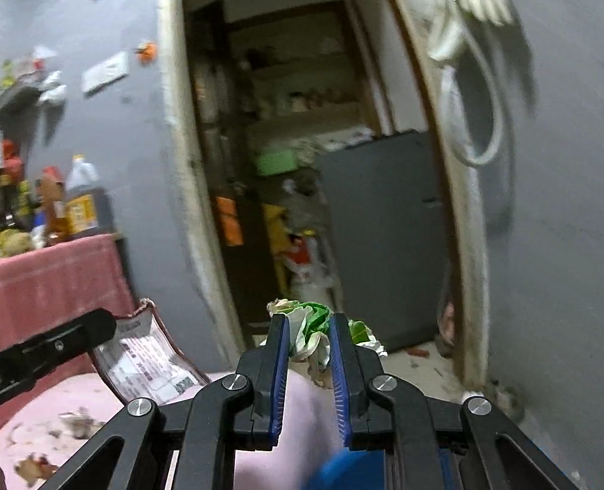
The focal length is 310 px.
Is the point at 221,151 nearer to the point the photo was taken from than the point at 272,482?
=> Nope.
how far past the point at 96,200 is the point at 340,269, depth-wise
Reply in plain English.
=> 17.1 inches behind.
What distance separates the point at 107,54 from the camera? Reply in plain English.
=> It's roughly 27.4 inches from the lens.
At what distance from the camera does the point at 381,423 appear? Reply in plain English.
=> I'd say 2.7 inches.
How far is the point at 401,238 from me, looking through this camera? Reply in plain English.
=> The camera is 44.4 inches from the point at 401,238.
